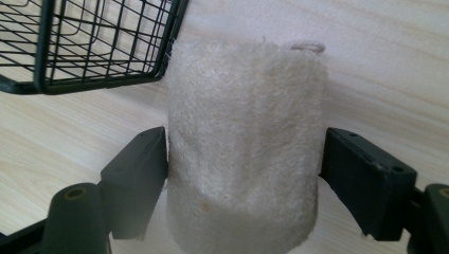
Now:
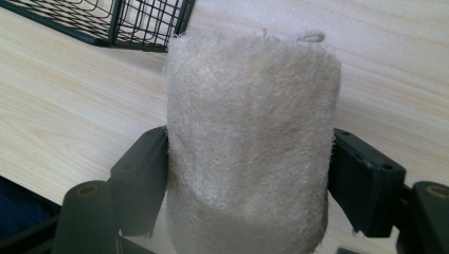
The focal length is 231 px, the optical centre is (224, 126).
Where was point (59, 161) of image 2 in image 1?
[26, 198]
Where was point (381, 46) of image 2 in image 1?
[433, 79]
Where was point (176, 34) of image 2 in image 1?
[160, 57]
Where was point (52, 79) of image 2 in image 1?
[14, 105]
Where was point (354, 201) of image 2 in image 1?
on the gripper
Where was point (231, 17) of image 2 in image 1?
[230, 37]
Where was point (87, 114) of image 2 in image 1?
[56, 148]
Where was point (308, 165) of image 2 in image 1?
moved
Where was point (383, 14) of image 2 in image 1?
[439, 37]
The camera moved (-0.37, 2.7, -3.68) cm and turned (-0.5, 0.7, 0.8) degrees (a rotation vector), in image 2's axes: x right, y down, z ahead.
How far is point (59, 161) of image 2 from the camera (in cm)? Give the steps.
In image 1: (26, 198)
Lens distortion: small
Without the rotation = (26, 198) rotated by (0.5, -0.7, -0.8) degrees = (23, 199)
Parallax in y = 199 − 161 = 38 px
Pixels from centre = 199 − 126 = 73 px
Depth = (focal length × move down − pixels from centre × move ahead) / parallax = (231 × 2.7 − 73 × (-3.68)) / 38 = (623.7 − (-268.64)) / 38 = 892.34 / 38 = 23.5 cm
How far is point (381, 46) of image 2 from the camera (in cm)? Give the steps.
In image 1: (433, 79)
Lens distortion: small
Without the rotation = (433, 79) rotated by (0.5, -0.7, -0.8) degrees = (428, 75)
Parallax in x = 428 − 381 = 47 px
Pixels from centre = 428 − 224 = 204 px
Depth = (focal length × move right − pixels from centre × move ahead) / parallax = (231 × (-0.37) − 204 × (-3.68)) / 47 = (-85.47 − (-750.72)) / 47 = 665.25 / 47 = 14.2 cm
